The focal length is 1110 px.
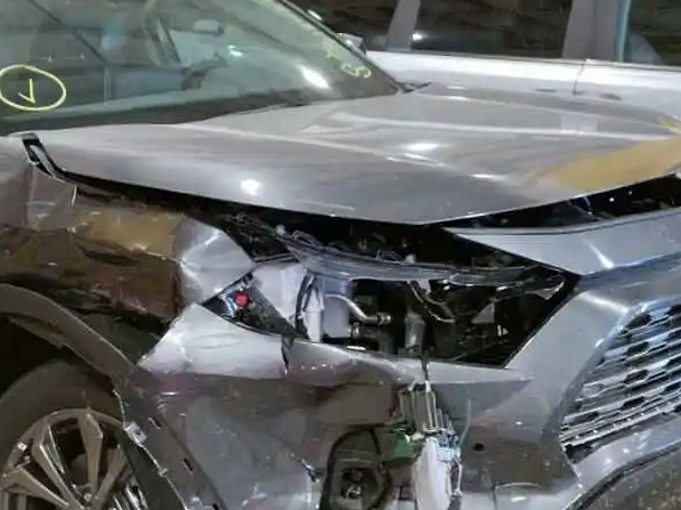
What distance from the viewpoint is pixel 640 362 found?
208cm

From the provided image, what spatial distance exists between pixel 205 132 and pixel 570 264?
820 mm

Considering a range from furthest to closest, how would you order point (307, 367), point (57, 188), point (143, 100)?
point (143, 100)
point (57, 188)
point (307, 367)

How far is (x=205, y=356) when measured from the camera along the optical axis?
1863mm

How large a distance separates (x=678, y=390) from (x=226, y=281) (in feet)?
3.06

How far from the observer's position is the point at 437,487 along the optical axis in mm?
1821

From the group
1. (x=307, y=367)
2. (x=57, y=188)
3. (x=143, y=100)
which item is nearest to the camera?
(x=307, y=367)

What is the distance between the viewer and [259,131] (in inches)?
94.7

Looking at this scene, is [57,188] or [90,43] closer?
[57,188]

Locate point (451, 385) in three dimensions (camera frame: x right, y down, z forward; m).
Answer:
(0.18, 0.21, 1.85)

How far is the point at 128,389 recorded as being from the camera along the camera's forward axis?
1931 mm

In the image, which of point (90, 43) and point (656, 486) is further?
point (90, 43)

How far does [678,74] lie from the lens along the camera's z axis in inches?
180

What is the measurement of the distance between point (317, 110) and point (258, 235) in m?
0.87

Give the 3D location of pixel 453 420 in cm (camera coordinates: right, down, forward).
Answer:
(18, 27, 185)

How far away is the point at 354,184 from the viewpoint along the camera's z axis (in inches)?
77.5

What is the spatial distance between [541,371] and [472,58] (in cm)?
340

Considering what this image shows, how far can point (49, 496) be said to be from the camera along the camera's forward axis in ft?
7.50

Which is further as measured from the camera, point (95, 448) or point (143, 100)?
point (143, 100)

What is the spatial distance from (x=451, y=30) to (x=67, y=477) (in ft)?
11.5

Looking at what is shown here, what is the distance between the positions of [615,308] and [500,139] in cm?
51

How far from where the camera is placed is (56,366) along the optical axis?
2232 millimetres

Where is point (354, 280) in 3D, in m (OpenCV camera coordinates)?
(0.02, 0.04, 1.96)
